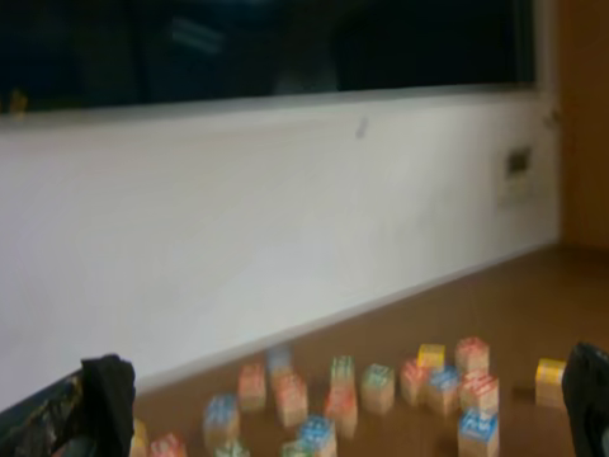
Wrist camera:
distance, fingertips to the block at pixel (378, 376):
43.4 centimeters
